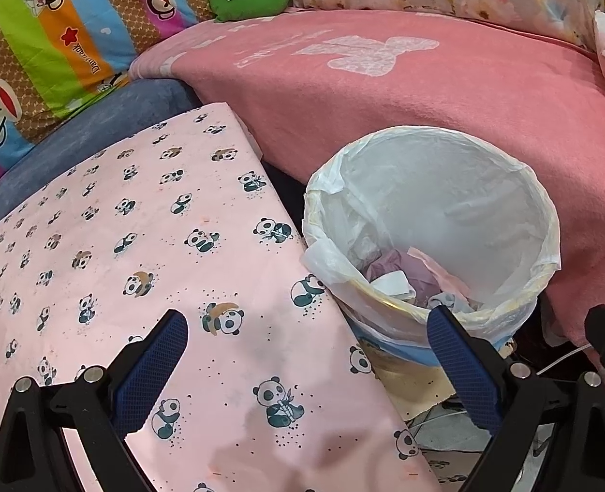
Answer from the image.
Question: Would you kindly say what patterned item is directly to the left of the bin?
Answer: A pink panda-print cover

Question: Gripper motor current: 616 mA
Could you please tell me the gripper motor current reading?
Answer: The gripper motor current is 616 mA.

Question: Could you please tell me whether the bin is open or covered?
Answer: The bin is open, with no lid over it.

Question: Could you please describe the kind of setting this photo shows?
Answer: It looks like an indoor living space with soft furnishings covered in colourful fabrics.

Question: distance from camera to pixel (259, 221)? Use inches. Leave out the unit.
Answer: 10.7

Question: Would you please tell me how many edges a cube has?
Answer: Twelve edges

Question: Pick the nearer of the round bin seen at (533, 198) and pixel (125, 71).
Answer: round bin seen at (533, 198)

